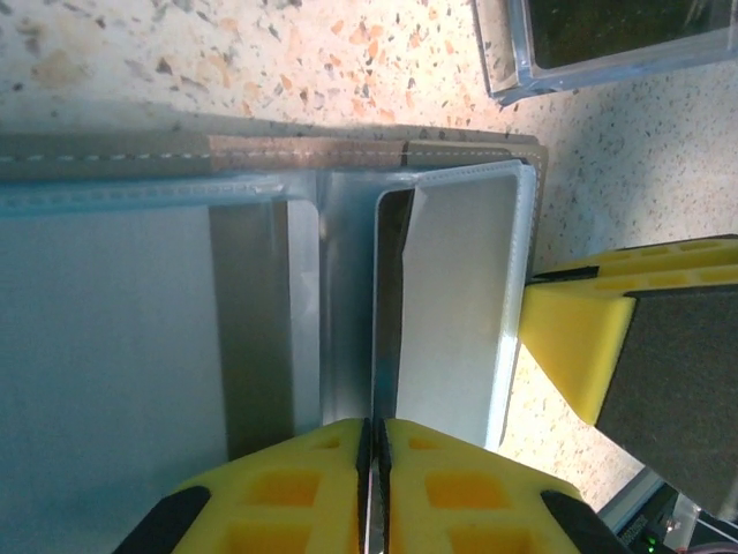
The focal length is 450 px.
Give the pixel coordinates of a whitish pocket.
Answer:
(456, 300)

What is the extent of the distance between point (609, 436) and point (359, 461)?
7.5 centimetres

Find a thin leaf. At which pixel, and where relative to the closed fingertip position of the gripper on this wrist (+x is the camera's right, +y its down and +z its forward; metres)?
(371,300), offset (-0.001, -0.029, 0.001)

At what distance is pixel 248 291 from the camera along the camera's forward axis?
0.244 feet

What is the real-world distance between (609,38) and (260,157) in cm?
8.1

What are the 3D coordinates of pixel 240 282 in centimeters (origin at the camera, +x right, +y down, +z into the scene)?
(-2.1, 0.1, 7.3)

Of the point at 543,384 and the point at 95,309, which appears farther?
the point at 543,384

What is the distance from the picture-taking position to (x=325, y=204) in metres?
0.08

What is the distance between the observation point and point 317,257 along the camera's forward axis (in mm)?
82

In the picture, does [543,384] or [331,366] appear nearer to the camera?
[331,366]

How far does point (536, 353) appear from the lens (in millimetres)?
133

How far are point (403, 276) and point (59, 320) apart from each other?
0.06 metres

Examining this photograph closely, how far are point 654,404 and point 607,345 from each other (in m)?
0.02

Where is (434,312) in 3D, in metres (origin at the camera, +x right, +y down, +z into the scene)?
(0.016, 0.009, 0.107)

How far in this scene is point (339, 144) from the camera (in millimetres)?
89

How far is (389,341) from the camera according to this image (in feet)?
0.32

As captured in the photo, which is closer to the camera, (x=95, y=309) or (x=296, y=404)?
(x=95, y=309)

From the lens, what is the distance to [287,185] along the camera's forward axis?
0.08 meters

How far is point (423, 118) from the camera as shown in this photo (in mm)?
102
